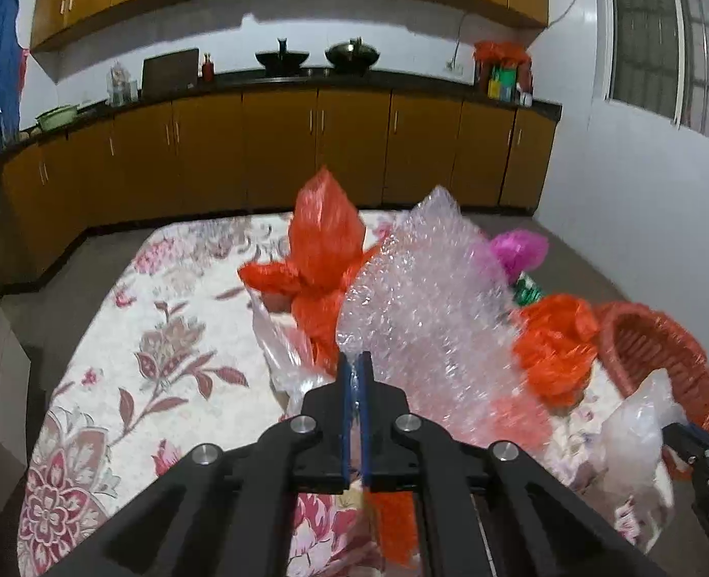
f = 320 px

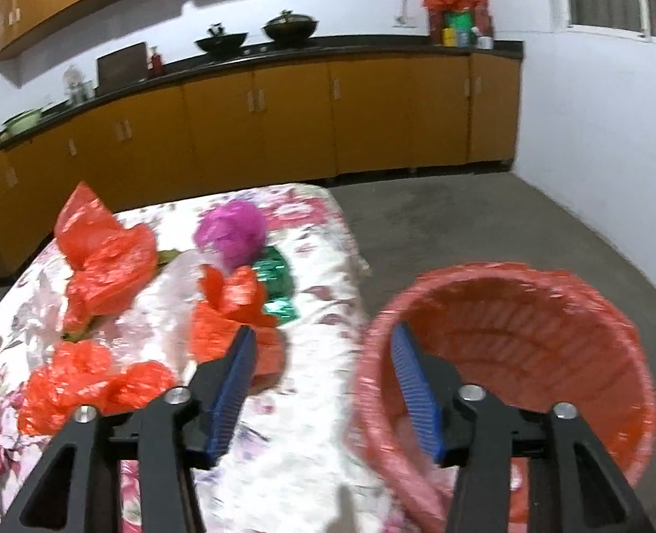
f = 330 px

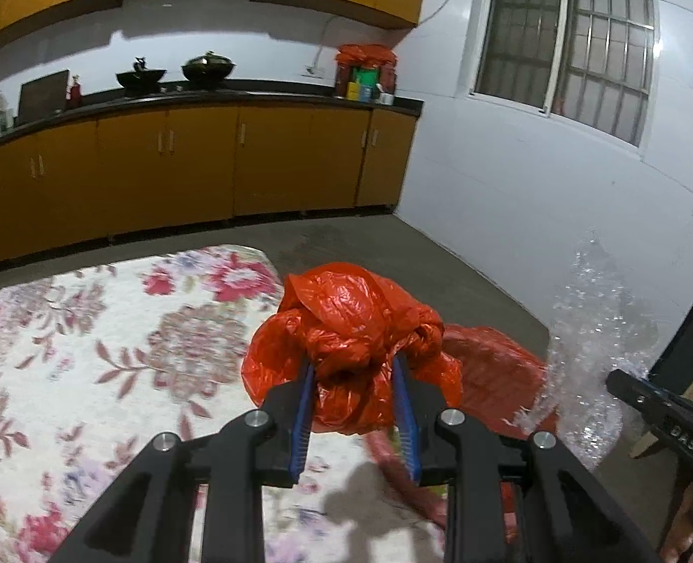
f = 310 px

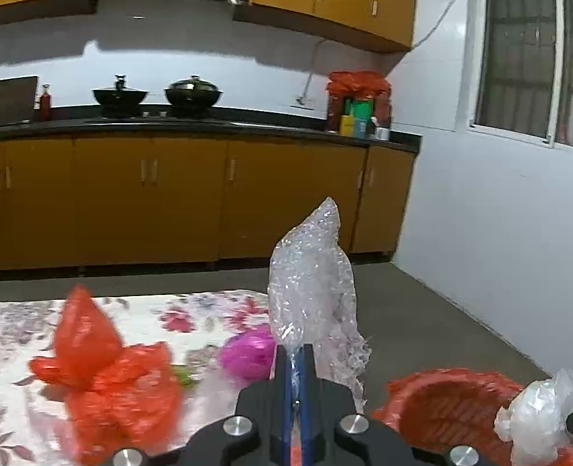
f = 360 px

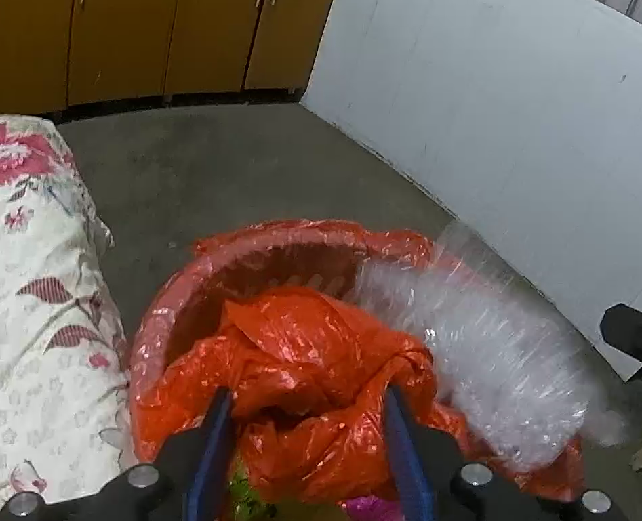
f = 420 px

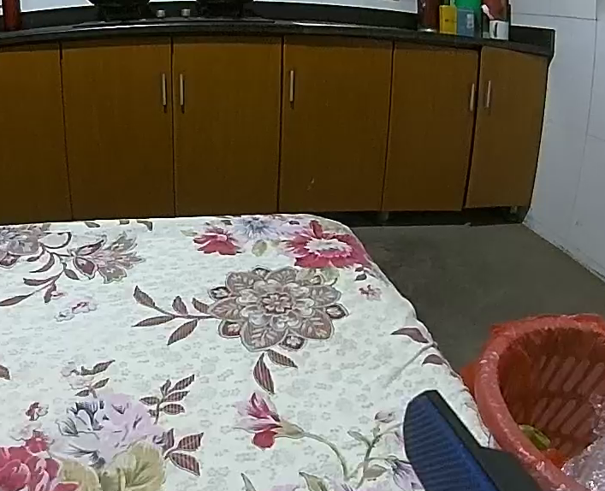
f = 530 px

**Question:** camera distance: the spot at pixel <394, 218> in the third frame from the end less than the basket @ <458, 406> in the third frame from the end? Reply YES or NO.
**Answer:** NO.

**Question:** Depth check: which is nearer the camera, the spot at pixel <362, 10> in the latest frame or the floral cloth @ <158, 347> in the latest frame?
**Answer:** floral cloth @ <158, 347> in the latest frame

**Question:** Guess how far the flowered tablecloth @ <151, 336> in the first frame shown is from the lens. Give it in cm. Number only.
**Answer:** 26.6

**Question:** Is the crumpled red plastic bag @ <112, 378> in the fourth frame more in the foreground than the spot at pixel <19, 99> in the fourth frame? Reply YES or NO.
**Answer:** YES.

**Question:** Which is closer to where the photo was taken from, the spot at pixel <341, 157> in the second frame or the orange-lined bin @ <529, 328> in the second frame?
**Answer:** orange-lined bin @ <529, 328> in the second frame

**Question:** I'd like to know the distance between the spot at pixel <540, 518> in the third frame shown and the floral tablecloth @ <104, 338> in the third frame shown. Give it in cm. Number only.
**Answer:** 42.4

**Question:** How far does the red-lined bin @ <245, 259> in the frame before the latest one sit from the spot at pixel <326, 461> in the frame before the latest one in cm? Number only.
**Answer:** 17.9

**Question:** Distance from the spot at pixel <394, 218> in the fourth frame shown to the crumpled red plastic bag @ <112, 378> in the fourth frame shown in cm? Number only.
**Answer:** 211.3

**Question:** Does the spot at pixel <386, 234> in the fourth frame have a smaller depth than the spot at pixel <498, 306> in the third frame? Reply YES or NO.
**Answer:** NO.

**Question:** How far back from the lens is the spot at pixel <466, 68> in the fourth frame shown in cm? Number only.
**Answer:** 171.0

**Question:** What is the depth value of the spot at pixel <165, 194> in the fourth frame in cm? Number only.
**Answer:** 164.5

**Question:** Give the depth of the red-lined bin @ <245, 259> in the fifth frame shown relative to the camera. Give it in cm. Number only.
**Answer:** 26.8

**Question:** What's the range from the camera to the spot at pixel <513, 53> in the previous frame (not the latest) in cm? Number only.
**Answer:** 119.8

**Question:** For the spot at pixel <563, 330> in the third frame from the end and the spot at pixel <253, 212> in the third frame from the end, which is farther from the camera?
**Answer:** spot at pixel <253, 212> in the third frame from the end

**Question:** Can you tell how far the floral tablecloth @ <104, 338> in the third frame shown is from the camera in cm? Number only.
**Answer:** 29.2

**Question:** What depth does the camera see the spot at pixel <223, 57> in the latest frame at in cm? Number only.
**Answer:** 169.7

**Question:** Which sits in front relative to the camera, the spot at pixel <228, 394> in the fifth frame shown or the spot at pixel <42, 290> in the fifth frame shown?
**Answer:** spot at pixel <228, 394> in the fifth frame shown

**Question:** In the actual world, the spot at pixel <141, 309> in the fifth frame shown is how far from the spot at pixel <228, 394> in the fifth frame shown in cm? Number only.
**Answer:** 81.7

